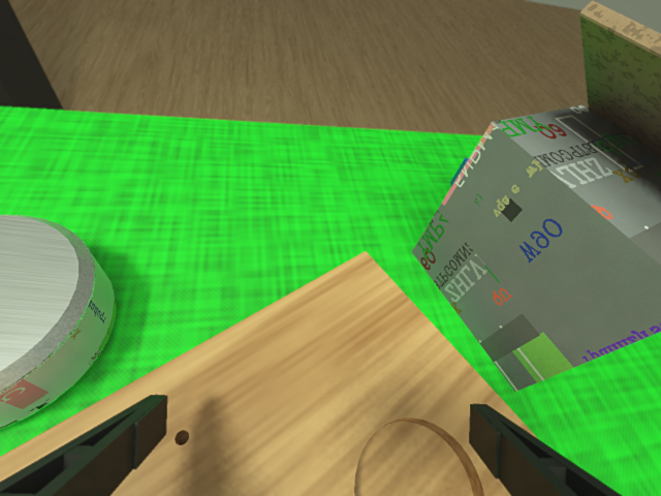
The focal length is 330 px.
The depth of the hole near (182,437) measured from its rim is 0.9 centimetres.
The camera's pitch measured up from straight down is 38°.
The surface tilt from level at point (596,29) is 35°.
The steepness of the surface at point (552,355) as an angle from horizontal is 90°.
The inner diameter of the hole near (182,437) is 0.5 centimetres.
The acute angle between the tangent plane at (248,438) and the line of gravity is 90°.
